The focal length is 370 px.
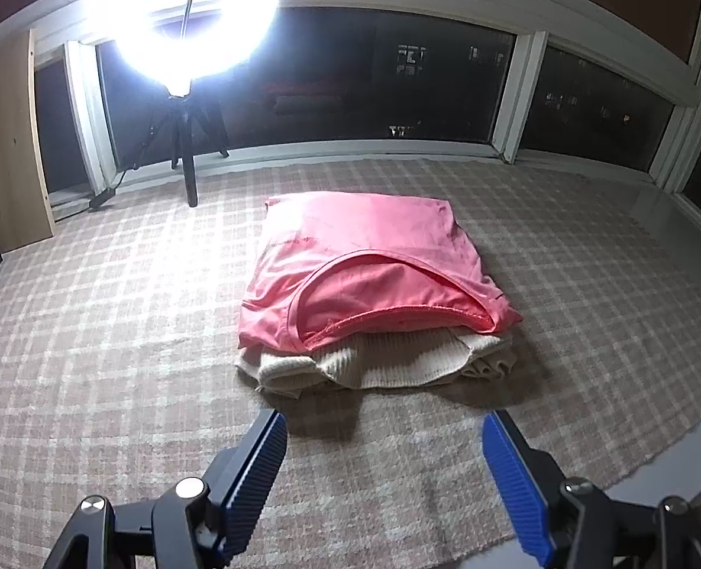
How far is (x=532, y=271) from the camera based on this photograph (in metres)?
0.491

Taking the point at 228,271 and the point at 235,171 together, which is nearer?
the point at 228,271

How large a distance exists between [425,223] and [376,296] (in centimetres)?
13.2

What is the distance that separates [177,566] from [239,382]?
0.999 ft

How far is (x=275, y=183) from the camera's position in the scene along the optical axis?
0.652m

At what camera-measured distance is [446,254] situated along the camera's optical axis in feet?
1.334

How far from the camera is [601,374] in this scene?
0.354 m

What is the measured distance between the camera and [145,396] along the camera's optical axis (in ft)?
1.057

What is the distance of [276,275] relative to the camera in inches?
14.54

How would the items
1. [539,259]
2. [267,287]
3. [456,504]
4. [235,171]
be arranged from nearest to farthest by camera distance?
[456,504] → [267,287] → [539,259] → [235,171]

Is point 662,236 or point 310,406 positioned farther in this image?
point 662,236

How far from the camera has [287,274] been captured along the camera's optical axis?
14.44 inches

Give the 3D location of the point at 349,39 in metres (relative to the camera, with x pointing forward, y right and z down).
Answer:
(0.609, -0.012, -0.490)

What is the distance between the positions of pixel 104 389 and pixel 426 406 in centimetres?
34.7

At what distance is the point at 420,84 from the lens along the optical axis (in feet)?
2.300

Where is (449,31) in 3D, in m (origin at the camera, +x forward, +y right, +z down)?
(0.615, 0.193, -0.545)

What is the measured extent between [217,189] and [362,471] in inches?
21.76

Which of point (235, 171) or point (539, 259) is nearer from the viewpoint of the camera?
point (539, 259)

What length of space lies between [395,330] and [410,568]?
229 mm

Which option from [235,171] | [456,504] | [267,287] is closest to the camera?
[456,504]

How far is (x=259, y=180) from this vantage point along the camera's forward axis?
660 millimetres

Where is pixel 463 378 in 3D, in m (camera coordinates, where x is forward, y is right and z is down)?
(0.353, 0.116, 0.096)

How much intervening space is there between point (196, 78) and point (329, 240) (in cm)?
38.1
